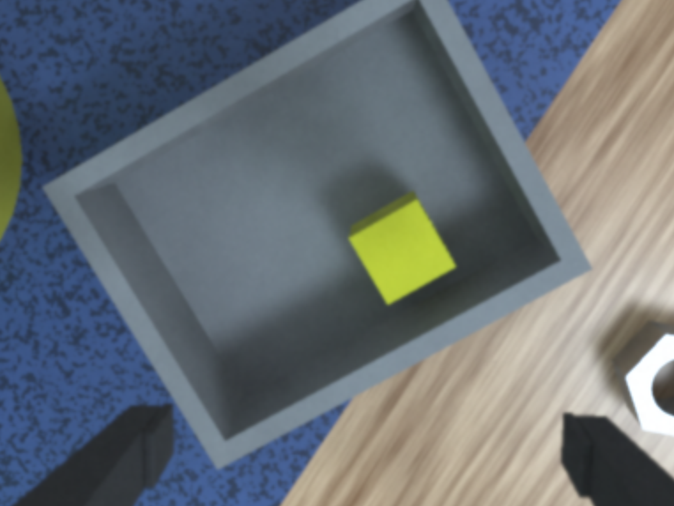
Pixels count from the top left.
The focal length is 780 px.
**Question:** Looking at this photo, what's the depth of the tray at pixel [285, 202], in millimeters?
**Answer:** 261

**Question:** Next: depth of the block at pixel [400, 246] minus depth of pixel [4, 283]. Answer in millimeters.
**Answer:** -37

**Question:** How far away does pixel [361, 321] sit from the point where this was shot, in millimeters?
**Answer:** 268

